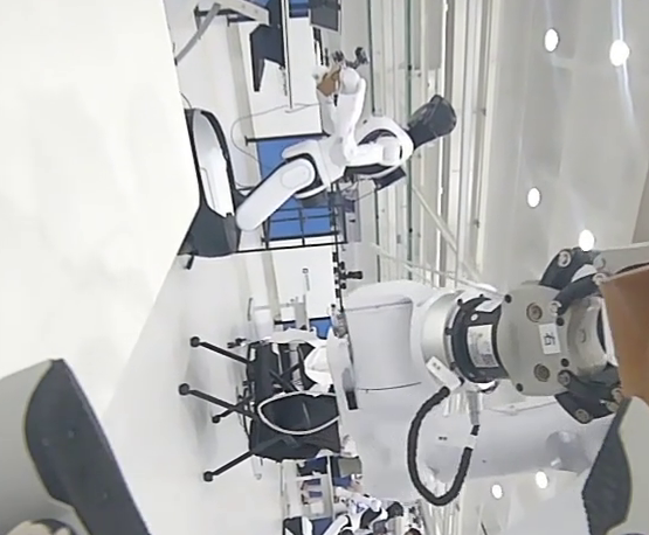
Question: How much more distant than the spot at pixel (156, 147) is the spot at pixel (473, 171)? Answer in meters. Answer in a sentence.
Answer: My estimate is 6.38 meters.

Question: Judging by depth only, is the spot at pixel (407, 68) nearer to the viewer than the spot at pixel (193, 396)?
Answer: No.

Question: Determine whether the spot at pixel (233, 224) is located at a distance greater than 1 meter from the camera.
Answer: Yes.

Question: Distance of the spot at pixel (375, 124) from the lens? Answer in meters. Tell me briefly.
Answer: Maybe 2.79 meters.

